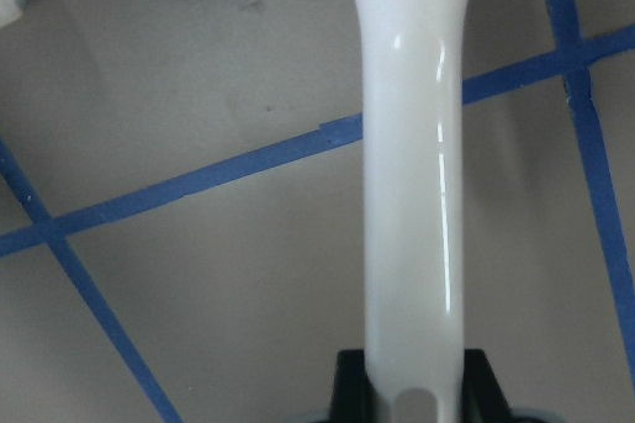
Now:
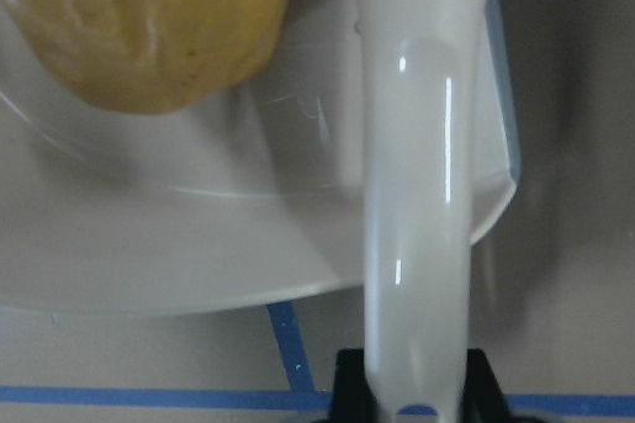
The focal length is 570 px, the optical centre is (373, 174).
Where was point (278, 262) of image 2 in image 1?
out of view
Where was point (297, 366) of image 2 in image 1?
[31, 200]
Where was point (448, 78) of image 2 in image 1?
moved
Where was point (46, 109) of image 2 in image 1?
out of view
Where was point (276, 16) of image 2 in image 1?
out of view
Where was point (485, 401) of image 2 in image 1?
on the gripper
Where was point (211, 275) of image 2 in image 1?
out of view
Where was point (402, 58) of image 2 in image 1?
moved
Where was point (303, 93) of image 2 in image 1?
out of view
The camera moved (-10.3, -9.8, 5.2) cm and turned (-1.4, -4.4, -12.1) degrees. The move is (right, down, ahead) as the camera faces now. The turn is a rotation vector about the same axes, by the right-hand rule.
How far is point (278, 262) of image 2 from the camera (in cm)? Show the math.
In image 1: out of view, so can't triangulate
Estimated depth ≈ 15.8 cm
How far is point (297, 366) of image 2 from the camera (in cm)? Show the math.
In image 1: (31, 200)
Lens distortion: small
With the camera's turn undone = (31, 200) rotated by (1.4, 4.4, 12.1) degrees = (91, 121)
Shift in y = 121 − 366 = -245 px
Pixels from centre = 121 − 174 = -53 px
Depth = (focal length × move down − pixels from centre × move ahead) / shift = (570 × (-9.8) − (-53) × 5.2) / (-245) = (-5586 − (-275.6)) / (-245) = -5310.4 / (-245) = 21.7 cm
